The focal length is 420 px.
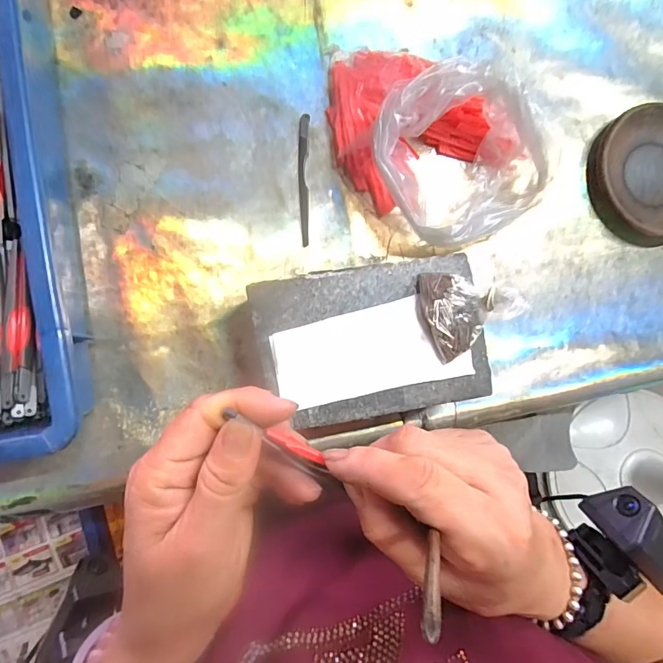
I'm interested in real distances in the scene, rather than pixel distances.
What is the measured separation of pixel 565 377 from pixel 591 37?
0.30 meters

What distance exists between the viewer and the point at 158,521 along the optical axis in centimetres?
18.0

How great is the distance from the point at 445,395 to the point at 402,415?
0.06 meters

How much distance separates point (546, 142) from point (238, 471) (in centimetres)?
31.0

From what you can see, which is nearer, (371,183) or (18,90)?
(18,90)

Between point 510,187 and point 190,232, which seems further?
point 510,187

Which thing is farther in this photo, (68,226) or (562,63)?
(562,63)

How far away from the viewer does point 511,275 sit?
34.7cm

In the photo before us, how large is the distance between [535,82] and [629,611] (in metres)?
0.40

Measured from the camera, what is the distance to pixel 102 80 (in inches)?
12.31

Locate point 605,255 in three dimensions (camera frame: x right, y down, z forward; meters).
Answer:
(0.239, -0.066, 0.361)

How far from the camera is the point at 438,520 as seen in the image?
0.16 m

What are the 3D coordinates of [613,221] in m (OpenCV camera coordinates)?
(0.243, -0.095, 0.358)

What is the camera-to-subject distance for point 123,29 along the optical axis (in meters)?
0.32

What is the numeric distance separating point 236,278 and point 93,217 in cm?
11.2

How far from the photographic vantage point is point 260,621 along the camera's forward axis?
0.25 metres

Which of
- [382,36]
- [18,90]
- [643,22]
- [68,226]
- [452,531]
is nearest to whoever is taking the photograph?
[452,531]

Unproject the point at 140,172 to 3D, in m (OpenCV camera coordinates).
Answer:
(-0.144, -0.120, 0.314)

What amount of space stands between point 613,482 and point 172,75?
1.01 meters

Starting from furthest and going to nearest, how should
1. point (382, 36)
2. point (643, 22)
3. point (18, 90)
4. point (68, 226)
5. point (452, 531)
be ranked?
point (643, 22), point (382, 36), point (68, 226), point (18, 90), point (452, 531)

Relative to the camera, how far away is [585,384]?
355mm

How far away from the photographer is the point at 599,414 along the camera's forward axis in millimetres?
938

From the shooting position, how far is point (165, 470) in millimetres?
182
